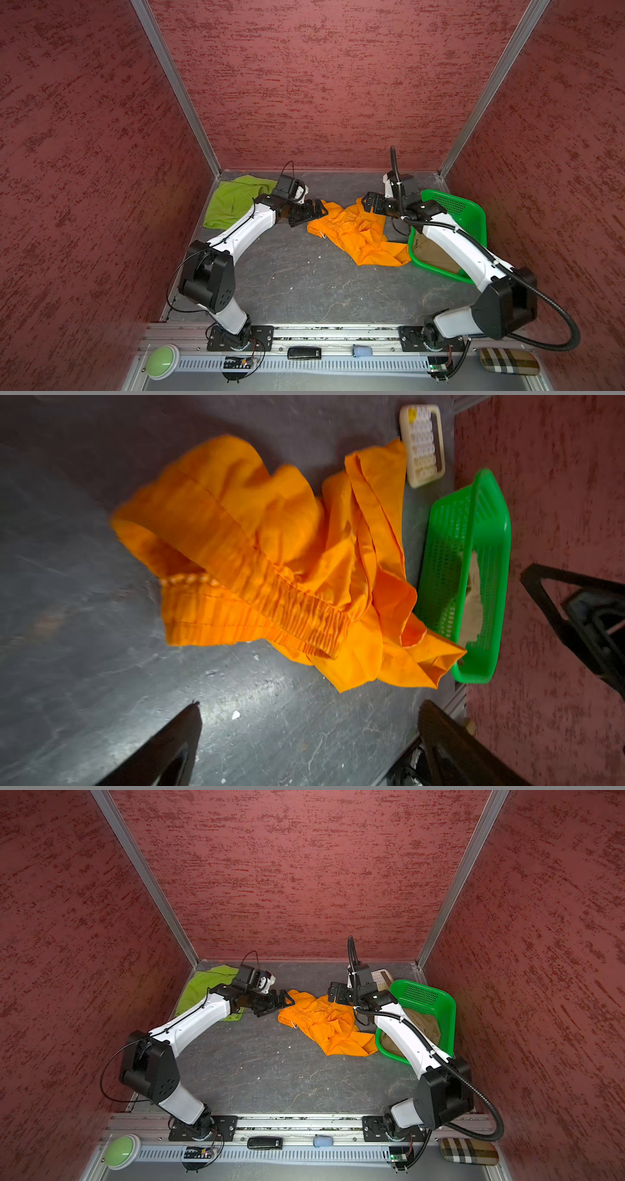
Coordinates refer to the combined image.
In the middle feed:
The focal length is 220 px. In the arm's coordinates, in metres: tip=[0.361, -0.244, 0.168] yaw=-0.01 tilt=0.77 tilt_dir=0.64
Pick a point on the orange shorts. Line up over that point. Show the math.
Orange shorts: at (270, 557)
Where the gripper would land: (210, 639)
Gap right in the image ~ 0.030 m
Gap up in the image ~ 0.072 m
Image right, in the arm's axes = (cos(yaw), sin(yaw)) = (cos(-0.01), sin(-0.01)) = (1.000, -0.010)
Image up, in the arm's axes = (-sin(yaw), cos(yaw)) = (0.010, 1.000)
Move = gap right * image right + gap up * image up = 0.030 * (1.000, -0.010) + 0.072 * (0.010, 1.000) = (0.031, 0.072) m
Goal = tip + move = (0.361, -0.244) + (0.031, 0.072) = (0.392, -0.172) m
Distance to move = sqrt(0.031**2 + 0.072**2) = 0.078 m
Lined up before the move (within 0.02 m)? 0.078 >= 0.02, so no
